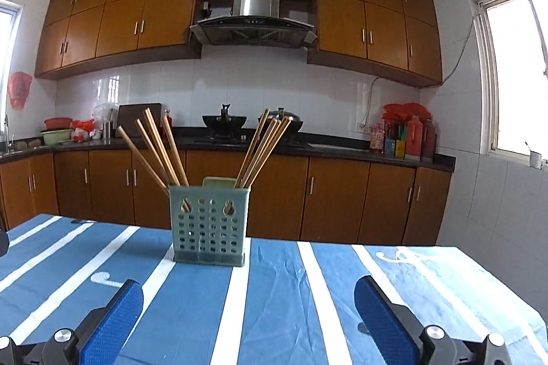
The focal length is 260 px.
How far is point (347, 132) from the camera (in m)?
2.02
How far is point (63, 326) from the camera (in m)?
0.24
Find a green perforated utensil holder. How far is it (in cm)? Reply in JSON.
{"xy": [209, 215], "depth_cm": 41.9}
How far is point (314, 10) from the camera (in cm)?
151.0
